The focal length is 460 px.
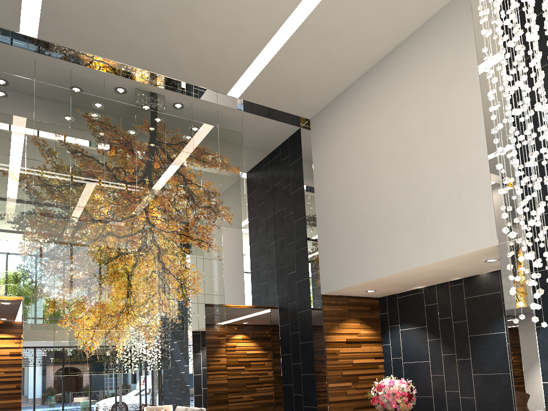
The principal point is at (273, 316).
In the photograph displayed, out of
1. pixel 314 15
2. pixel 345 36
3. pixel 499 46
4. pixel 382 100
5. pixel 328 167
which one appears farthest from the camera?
pixel 328 167

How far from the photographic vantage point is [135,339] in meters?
6.49

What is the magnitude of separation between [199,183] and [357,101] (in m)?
2.75

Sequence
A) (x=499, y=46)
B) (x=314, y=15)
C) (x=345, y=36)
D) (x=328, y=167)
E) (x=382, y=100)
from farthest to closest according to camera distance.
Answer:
(x=328, y=167) > (x=382, y=100) > (x=345, y=36) > (x=314, y=15) > (x=499, y=46)

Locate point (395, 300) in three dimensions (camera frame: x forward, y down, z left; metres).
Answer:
(8.07, -0.28, -2.12)

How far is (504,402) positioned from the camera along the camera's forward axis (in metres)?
6.30

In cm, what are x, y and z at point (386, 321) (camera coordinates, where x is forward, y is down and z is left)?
(824, 9, -200)

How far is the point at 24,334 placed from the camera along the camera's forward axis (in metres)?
6.61

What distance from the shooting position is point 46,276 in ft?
19.7

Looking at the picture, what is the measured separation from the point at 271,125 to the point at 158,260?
134 inches

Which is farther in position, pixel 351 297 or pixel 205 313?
pixel 351 297

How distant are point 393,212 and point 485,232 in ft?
4.89

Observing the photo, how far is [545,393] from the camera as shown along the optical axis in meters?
4.58

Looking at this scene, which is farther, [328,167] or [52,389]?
[328,167]

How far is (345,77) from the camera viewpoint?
7.03 metres

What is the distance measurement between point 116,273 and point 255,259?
2989 millimetres

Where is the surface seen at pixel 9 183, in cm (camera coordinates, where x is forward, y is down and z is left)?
(593, -170, 340)

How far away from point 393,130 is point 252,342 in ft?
21.9

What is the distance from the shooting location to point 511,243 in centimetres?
363

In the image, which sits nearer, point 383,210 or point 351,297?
point 383,210

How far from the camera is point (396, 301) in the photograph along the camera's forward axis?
803 cm

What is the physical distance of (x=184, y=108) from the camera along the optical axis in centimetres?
764

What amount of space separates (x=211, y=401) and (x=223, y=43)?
24.7 feet
